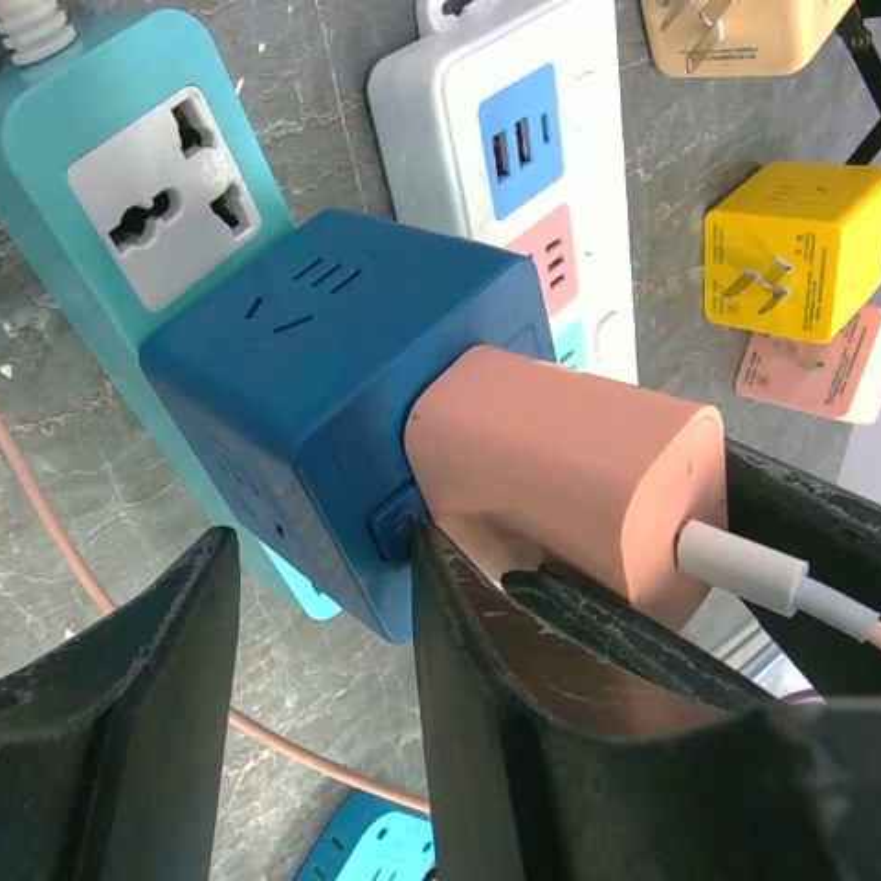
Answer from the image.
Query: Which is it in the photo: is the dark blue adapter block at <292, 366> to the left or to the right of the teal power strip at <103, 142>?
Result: Right
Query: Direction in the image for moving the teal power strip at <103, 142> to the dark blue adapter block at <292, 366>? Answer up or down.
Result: Down
